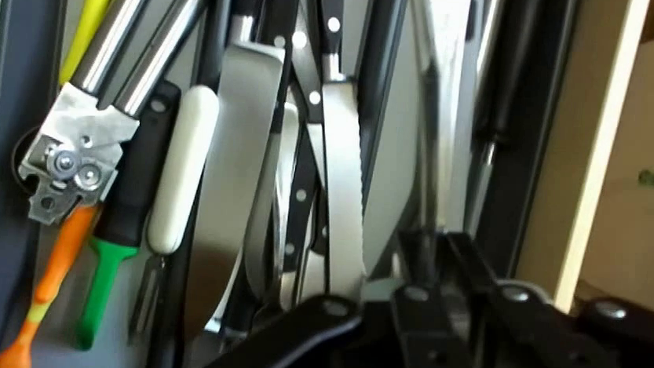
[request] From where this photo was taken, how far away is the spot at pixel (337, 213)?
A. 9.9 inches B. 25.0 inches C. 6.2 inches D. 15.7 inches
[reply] D.
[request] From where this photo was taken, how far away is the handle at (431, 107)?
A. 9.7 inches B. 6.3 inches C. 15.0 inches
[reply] B.
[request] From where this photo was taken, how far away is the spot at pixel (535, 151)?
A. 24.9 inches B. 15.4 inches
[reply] B.
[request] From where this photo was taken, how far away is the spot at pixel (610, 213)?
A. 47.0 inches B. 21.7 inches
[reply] A.
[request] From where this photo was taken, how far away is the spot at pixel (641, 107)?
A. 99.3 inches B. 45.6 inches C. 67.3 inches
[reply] B.
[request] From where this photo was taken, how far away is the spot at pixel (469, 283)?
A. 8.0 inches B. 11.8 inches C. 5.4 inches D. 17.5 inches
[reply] C.
